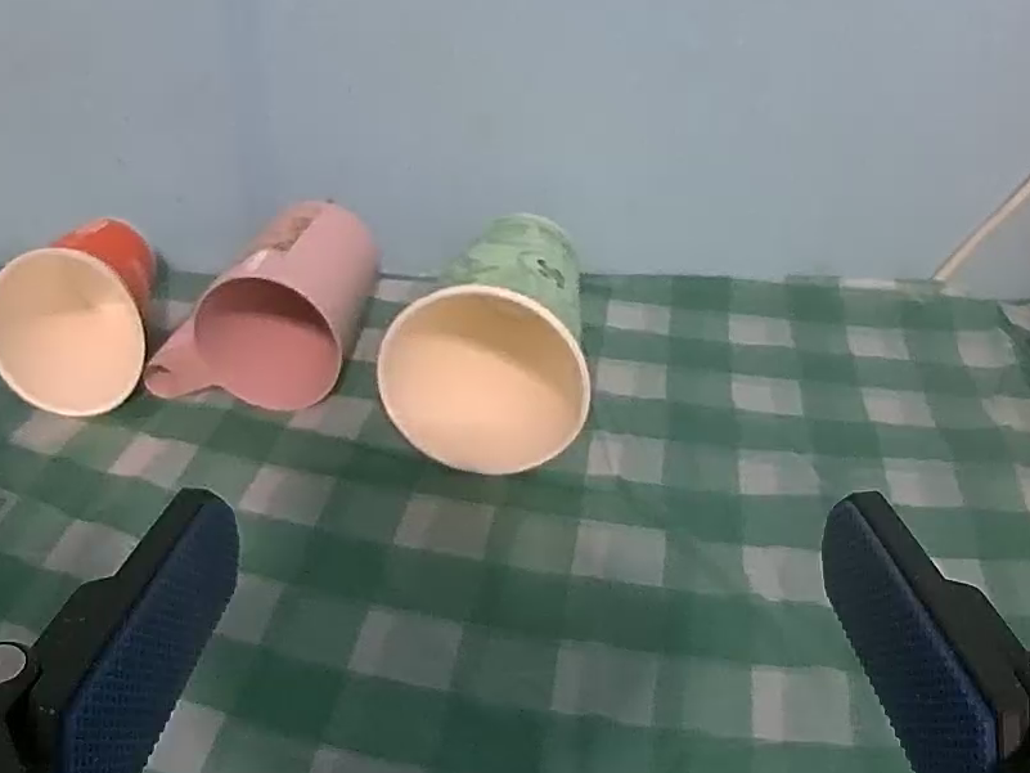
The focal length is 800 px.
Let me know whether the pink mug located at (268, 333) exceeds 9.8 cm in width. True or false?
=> False
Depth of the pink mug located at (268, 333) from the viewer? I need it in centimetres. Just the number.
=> 38.8
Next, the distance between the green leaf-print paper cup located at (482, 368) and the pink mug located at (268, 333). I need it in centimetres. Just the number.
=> 11.6
